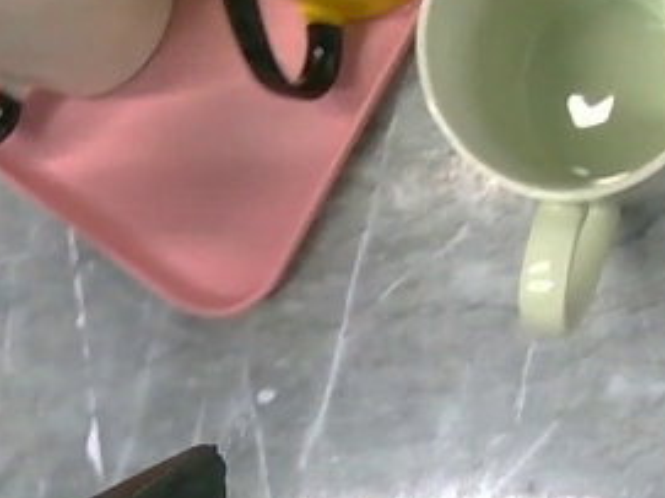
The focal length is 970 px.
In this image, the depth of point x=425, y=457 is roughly 0.369 meters.
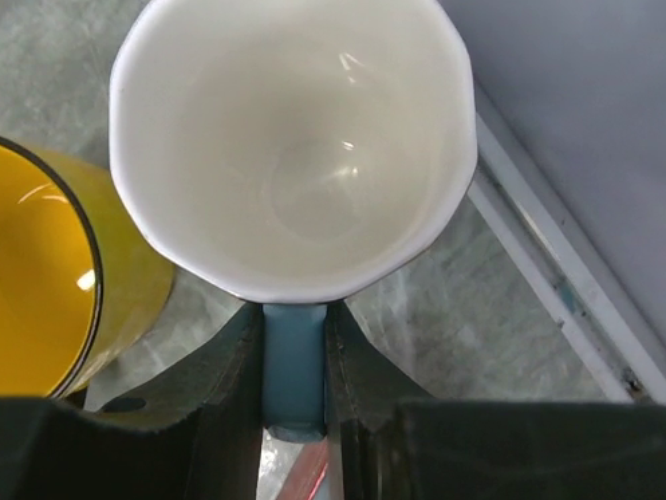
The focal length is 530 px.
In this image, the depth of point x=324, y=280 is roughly 0.122 meters.
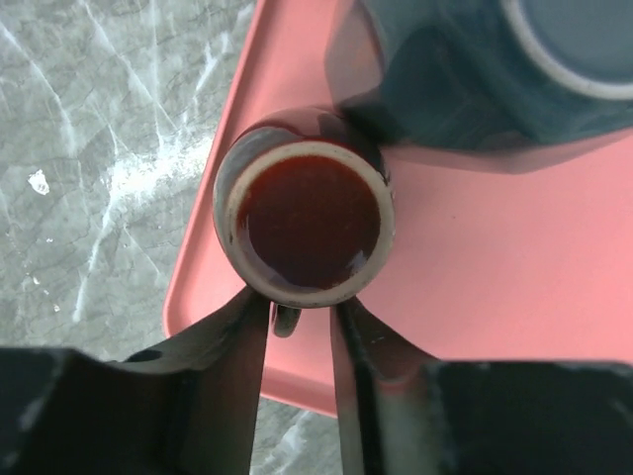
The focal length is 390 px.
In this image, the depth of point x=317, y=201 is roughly 0.093 meters.
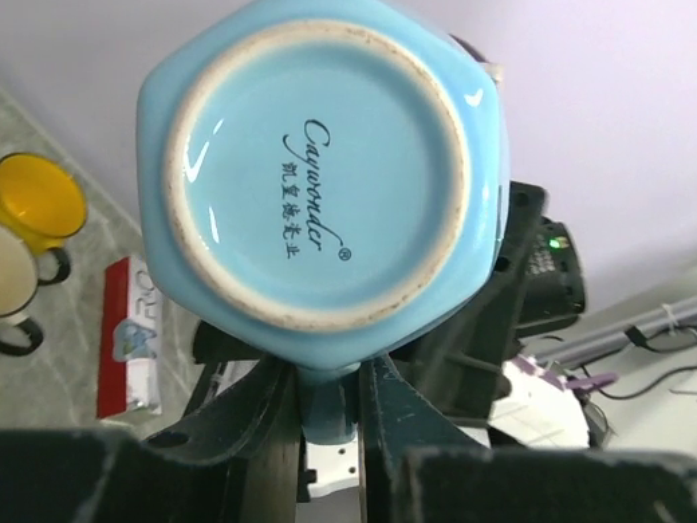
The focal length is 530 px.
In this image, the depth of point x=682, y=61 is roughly 0.588 meters.
